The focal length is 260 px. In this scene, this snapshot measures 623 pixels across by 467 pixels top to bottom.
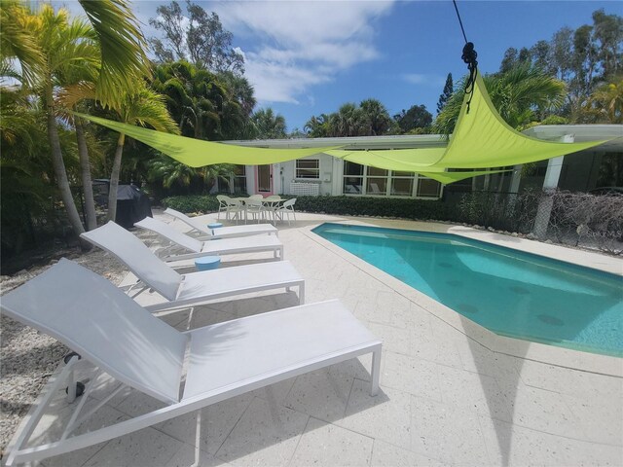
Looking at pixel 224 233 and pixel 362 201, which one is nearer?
pixel 224 233

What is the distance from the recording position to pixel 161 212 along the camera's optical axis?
11.4m

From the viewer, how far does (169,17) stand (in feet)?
72.2

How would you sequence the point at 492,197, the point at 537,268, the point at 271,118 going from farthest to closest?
the point at 271,118 > the point at 492,197 > the point at 537,268

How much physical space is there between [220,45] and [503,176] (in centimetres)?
2521

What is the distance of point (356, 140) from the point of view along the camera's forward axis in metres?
10.0

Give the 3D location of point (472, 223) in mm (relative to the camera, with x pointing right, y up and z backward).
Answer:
(5680, 360, -9289)

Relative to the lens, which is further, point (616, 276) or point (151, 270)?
point (616, 276)

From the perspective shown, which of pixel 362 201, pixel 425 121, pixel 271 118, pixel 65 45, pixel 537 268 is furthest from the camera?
pixel 425 121

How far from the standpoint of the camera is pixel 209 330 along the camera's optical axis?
2223 millimetres

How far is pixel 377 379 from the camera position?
2.04 m

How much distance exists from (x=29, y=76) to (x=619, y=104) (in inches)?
838

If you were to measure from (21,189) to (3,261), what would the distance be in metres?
1.28

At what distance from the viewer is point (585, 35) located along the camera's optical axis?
2298cm

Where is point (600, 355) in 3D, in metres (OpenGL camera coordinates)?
(2.85, -1.21, -2.60)

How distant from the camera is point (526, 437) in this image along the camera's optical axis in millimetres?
1777

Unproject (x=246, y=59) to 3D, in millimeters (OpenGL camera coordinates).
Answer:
(-5997, 16097, -24406)

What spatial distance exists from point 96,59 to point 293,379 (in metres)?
5.46

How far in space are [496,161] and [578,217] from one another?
4.02 metres

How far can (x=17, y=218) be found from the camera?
188 inches

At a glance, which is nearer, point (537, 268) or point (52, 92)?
point (52, 92)

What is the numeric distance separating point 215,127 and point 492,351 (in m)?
14.9

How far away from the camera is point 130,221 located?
7613 mm
